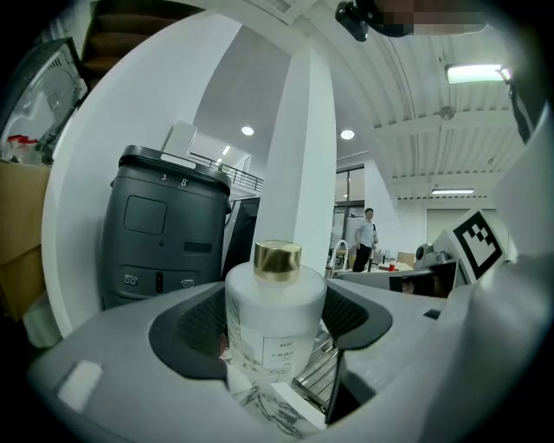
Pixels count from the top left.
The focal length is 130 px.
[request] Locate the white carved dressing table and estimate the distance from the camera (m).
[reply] I don't see any white carved dressing table in this image.
[request] Where in the image do you see the gold cap, and how far from the camera (in m)?
[reply] <278, 259>, 0.07m
[request] At which pixel can you see a frosted white bottle, and how far away, in m?
[reply] <275, 312>, 0.06m
